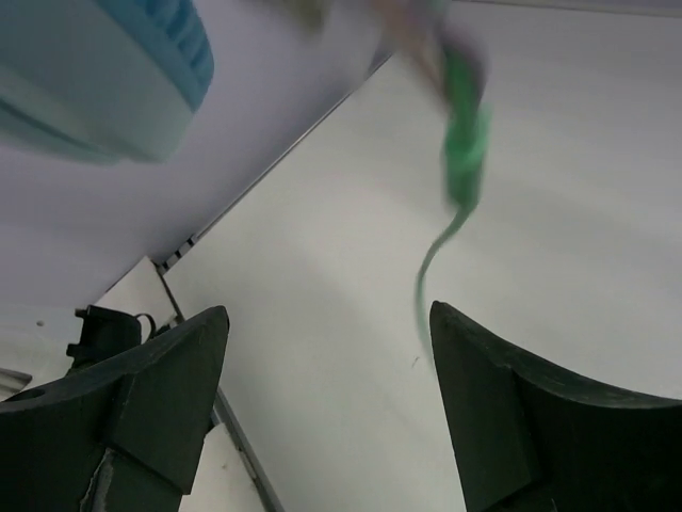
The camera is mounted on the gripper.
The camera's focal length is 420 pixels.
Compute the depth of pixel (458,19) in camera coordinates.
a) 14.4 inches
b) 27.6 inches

b) 27.6 inches

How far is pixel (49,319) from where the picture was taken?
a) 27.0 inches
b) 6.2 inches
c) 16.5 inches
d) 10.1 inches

c) 16.5 inches

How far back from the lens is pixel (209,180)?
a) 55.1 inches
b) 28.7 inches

b) 28.7 inches

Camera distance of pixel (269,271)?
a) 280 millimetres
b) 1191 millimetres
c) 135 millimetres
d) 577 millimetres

d) 577 millimetres

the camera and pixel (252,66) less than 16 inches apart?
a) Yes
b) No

b) No

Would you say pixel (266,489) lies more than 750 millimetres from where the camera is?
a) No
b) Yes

a) No

